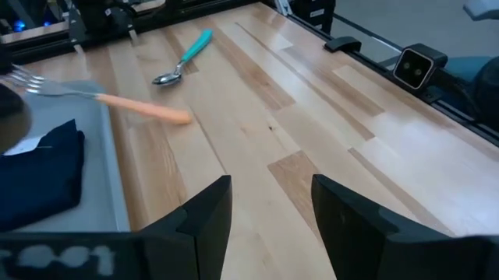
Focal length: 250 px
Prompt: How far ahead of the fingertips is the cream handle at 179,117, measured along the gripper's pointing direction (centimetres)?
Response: around 22.7 centimetres

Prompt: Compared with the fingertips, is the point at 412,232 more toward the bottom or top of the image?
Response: bottom

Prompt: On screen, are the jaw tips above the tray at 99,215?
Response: yes

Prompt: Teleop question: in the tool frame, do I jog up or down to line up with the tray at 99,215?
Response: down

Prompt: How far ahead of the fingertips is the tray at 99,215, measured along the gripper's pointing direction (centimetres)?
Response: around 11.5 centimetres

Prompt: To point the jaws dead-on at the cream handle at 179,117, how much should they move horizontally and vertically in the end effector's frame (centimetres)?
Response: 10.5 centimetres to the left, 2.6 centimetres down

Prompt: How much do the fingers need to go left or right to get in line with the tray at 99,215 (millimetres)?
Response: 163 millimetres to the left

